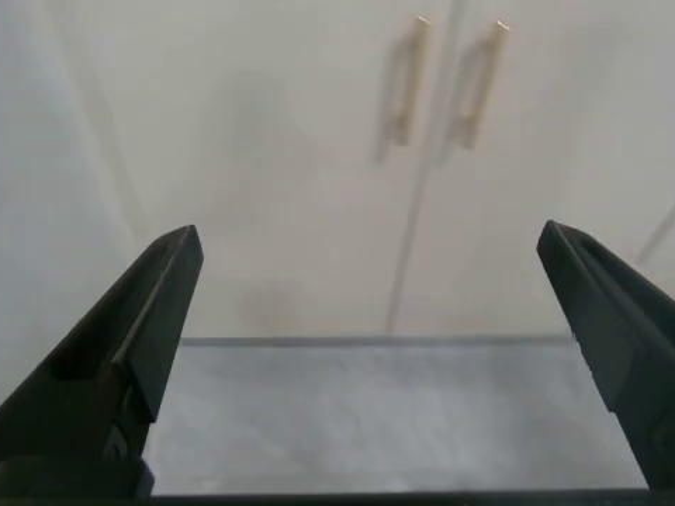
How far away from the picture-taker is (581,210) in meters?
0.678

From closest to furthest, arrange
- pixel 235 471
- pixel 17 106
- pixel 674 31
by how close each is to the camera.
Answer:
pixel 17 106
pixel 674 31
pixel 235 471

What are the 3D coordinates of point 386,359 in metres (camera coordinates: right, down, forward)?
(0.103, 0.225, 0.968)

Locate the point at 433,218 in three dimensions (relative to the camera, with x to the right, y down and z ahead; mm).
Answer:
(140, -51, 667)

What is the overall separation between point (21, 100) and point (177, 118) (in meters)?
0.153

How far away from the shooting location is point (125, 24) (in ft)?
1.495

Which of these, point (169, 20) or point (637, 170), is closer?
point (169, 20)

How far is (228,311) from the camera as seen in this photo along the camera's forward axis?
2.595 feet

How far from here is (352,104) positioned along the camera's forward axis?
0.531 meters

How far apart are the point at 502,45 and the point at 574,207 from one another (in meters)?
0.296

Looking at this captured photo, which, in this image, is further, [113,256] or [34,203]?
[113,256]

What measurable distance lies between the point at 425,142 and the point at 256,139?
0.209 metres

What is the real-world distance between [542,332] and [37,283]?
33.80 inches

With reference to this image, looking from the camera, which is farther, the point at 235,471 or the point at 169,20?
the point at 235,471

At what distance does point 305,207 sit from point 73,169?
0.934 ft

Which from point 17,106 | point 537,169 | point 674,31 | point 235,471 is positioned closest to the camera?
point 17,106

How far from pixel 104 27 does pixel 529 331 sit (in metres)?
0.853

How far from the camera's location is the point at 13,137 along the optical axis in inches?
16.59

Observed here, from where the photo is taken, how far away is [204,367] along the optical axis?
0.923 meters

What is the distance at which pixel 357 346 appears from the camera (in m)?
0.981

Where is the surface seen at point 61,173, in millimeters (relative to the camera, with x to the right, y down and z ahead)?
(-304, -87, 499)

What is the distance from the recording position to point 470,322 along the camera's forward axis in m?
0.869

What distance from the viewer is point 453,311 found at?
0.839 m
